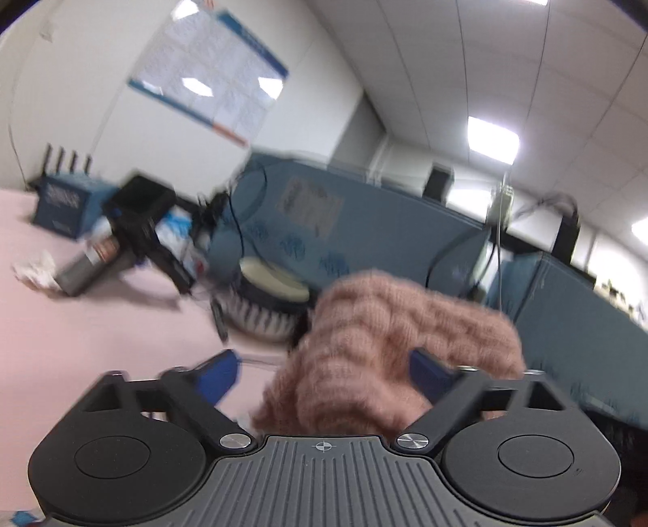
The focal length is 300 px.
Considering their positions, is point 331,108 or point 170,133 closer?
point 170,133

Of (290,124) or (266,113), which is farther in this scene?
(290,124)

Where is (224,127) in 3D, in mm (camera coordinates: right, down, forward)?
(-732, -1088, 1884)

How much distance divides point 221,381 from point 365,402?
65mm

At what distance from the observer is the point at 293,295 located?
0.411 meters

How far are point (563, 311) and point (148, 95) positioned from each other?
201.6cm

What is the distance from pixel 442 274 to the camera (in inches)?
14.55

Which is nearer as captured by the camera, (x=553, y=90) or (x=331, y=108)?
(x=553, y=90)

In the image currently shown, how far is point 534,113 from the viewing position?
1.841 metres

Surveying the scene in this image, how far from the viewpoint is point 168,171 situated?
1689 mm

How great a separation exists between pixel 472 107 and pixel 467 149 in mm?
978

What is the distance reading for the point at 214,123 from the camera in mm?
1801

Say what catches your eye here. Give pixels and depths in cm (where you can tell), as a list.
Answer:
- blue box [60,202]
- pink tabletop [81,324]: 22.6 cm
- folded pink cable-knit sweater [389,349]

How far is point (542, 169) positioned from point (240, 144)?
10.224ft

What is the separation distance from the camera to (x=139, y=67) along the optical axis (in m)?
1.141

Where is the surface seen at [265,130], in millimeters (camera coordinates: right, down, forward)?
(-500, -1208, 2221)

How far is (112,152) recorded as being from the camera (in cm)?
129.2

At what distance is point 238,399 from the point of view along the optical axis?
263 mm
